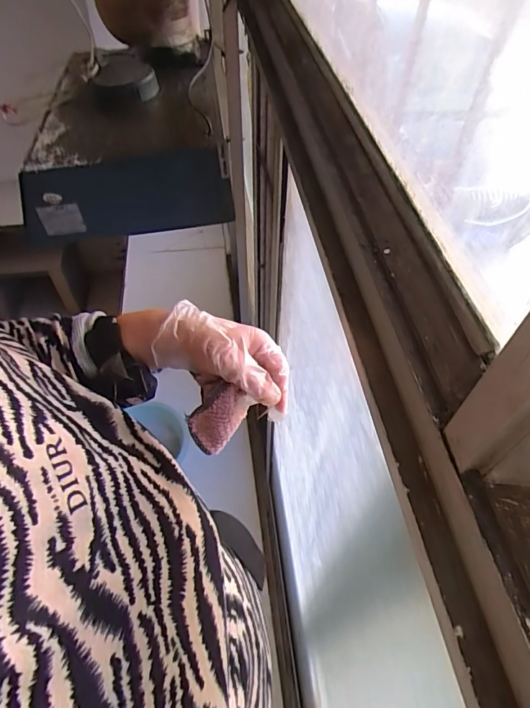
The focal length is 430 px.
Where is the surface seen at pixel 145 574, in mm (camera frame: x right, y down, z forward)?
(-69, 127, 249)

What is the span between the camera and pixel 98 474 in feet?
0.87

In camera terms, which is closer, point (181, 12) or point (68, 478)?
point (68, 478)

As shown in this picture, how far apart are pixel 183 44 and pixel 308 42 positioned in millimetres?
912

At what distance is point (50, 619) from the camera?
204 mm

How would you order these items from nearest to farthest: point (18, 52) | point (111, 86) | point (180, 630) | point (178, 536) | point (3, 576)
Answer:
point (3, 576) < point (180, 630) < point (178, 536) < point (111, 86) < point (18, 52)

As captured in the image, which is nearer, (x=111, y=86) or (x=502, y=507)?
(x=502, y=507)

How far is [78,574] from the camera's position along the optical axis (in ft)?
0.73

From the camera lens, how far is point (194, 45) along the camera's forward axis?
117.9 centimetres

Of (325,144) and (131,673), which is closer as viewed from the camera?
(131,673)

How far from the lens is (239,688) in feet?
1.11

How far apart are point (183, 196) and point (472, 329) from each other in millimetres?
875

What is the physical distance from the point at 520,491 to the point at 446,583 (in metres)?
0.05

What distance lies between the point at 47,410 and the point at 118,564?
111 millimetres

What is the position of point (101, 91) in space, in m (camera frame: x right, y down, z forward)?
(-0.397, -0.634, 1.040)

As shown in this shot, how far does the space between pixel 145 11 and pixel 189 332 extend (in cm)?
68.0

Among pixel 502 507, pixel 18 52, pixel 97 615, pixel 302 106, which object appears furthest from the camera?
pixel 18 52

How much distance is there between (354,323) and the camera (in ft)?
0.87

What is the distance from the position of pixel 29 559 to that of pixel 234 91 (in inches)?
36.60

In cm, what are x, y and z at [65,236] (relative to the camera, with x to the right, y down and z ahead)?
(-45.6, -26.8, 98.3)

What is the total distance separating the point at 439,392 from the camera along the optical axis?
0.20m

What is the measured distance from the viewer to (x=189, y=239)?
7.148 ft

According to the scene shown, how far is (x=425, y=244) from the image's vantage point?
24.4cm
